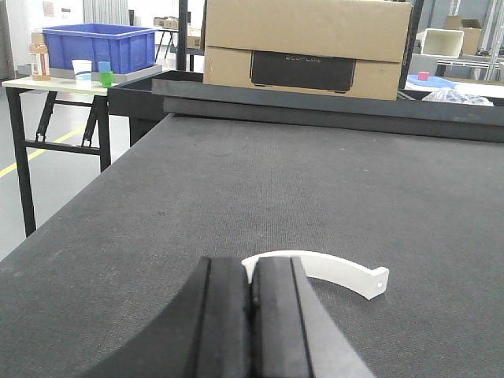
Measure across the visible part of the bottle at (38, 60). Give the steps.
Physical size ≈ 17.2 cm
Edge pixels: (36, 31), (41, 80)
Apparent size = √((41 - 36)² + (80 - 31)²) = 49 px
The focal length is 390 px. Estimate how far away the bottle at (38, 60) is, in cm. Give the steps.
Depth = focal length × physical size / apparent size = 390 × 17.2 / 49 = 136.9 cm
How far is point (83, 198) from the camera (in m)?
0.513
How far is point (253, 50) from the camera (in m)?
0.909
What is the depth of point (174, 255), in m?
0.403
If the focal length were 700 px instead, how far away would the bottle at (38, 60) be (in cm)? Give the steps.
Depth = focal length × physical size / apparent size = 700 × 17.2 / 49 = 245.7 cm
